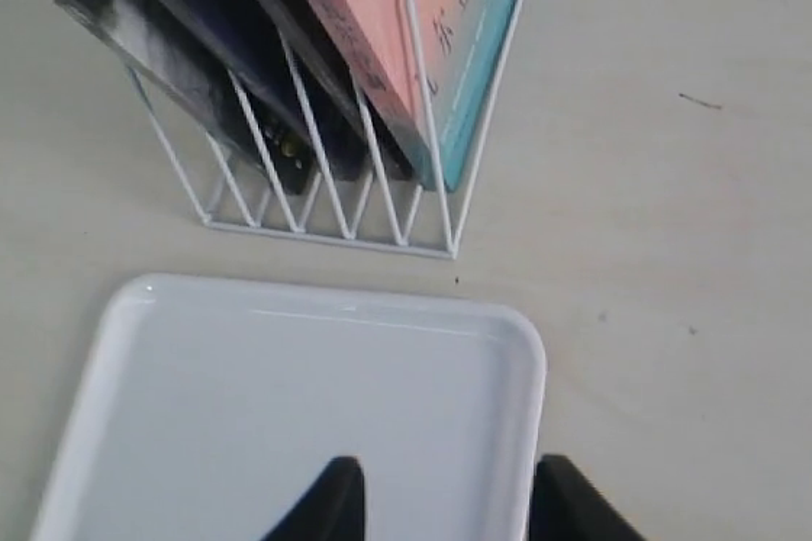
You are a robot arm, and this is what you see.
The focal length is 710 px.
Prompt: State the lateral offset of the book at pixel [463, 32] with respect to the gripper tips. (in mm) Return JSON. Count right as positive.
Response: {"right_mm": 9}

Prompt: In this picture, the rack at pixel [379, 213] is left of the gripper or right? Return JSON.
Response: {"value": "left"}

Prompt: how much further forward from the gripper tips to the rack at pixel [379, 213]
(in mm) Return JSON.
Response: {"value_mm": 292}

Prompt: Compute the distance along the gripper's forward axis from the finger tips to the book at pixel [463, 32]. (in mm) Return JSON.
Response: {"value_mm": 264}

